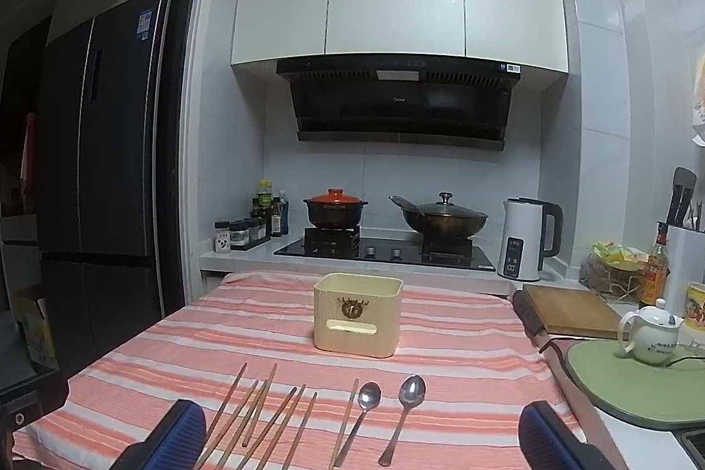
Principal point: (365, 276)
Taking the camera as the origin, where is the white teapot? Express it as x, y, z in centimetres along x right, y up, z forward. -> (49.8, -6.8, 50.2)
